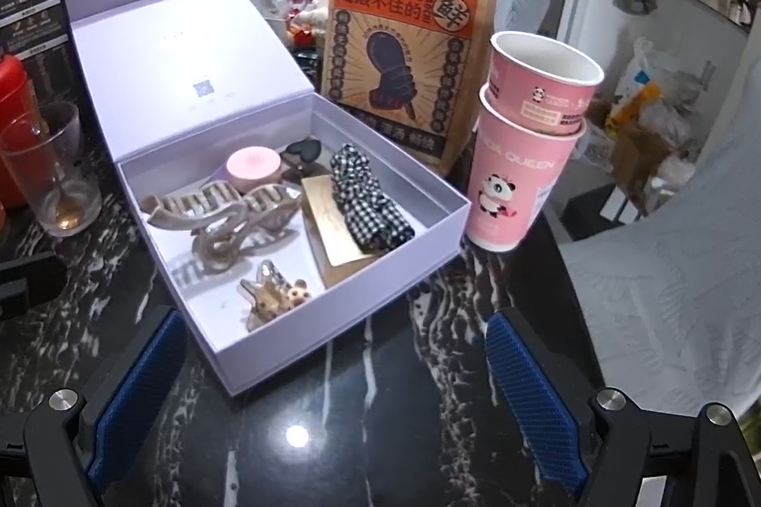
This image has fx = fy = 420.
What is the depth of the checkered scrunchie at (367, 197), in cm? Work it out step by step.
Actual size: about 3.6 cm
Edges: (342, 215), (382, 189)
Size in the image = sqrt((382 - 342)^2 + (215 - 189)^2) = 48 px
Distance from the camera = focal length * actual size / size in the image = 420 * 3.6 / 48 = 31.5 cm
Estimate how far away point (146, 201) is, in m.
0.292
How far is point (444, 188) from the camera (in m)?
0.336
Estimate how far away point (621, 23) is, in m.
1.615
